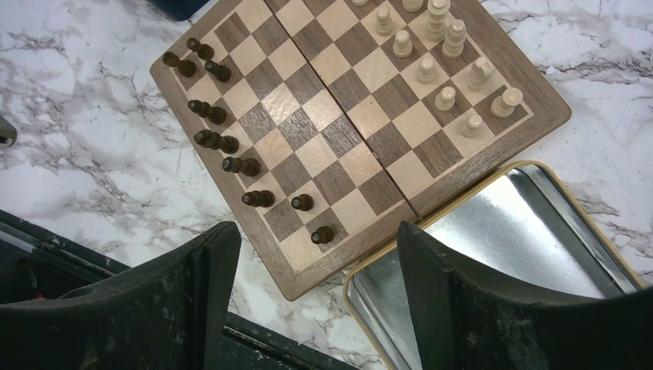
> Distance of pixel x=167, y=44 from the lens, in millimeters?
About 381 mm from the camera.
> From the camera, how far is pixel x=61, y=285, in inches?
Close to 15.8 in.
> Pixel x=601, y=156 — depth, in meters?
0.273 m.
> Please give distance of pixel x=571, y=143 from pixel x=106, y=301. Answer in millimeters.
That's roughly 333 mm.
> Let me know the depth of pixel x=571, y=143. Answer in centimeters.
27.8 cm or so.
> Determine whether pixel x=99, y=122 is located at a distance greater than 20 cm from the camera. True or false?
True.
